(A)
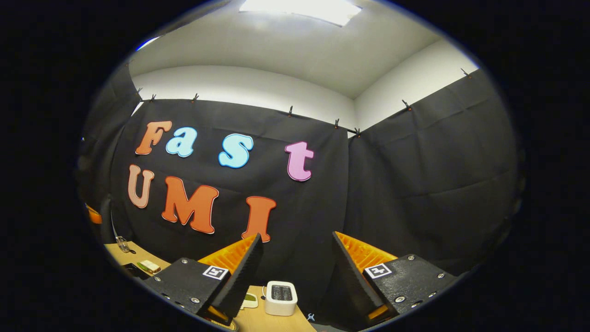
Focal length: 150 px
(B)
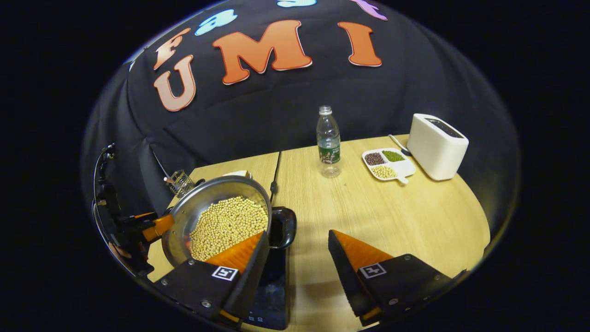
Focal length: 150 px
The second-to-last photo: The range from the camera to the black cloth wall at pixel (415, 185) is 0.523 meters.
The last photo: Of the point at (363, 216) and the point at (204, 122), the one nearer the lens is the point at (363, 216).
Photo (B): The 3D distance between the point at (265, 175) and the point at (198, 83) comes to 0.540 meters.
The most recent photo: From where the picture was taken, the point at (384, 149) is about 0.458 meters away.
